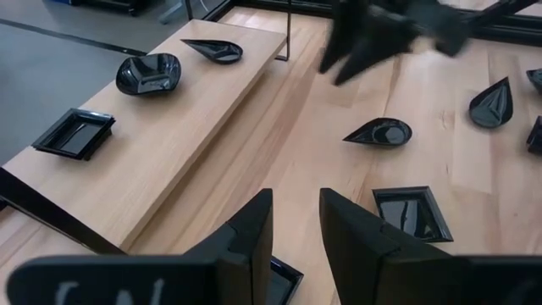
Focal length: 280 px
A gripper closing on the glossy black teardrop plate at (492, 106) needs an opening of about 6.5 cm.
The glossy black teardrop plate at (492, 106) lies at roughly 37.2 cm from the camera.
